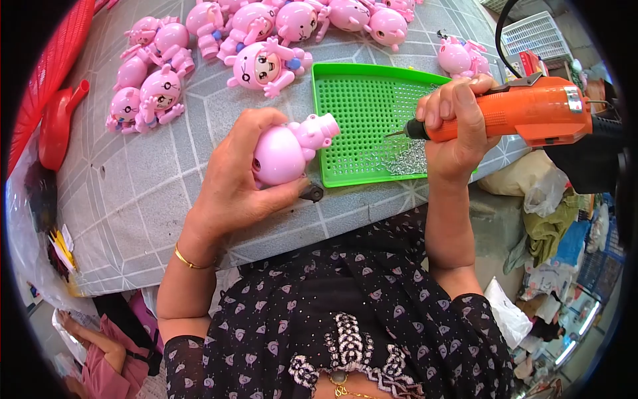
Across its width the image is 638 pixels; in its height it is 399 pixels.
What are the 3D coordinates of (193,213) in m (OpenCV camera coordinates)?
(-0.128, 0.014, 0.177)

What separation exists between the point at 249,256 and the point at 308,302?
4.40 inches

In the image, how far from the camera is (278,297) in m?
0.187

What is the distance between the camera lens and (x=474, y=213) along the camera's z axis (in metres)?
0.455

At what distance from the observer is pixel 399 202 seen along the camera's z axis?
27.4cm

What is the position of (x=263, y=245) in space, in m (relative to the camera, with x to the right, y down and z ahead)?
(-0.075, 0.059, 0.257)

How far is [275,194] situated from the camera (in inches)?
7.24

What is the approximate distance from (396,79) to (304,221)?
0.232m

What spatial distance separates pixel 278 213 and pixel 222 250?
9.5 cm

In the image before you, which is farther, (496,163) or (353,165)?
(496,163)

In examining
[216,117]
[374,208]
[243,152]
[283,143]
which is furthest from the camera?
[374,208]

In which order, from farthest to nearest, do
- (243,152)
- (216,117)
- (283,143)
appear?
(216,117) > (283,143) > (243,152)

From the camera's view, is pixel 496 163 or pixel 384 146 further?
pixel 496 163

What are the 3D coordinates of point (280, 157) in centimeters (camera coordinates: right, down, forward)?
(-3.6, -3.8, 18.0)

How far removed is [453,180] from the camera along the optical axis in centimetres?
16.7

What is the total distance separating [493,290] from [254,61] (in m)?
1.765

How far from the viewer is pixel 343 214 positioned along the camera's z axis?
26.2 cm

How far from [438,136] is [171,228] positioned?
347mm

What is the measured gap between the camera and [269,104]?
22.8 cm

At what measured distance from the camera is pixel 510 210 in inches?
13.68

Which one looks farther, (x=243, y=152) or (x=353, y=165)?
(x=353, y=165)

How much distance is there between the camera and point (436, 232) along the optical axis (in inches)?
9.88

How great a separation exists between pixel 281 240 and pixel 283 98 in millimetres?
181
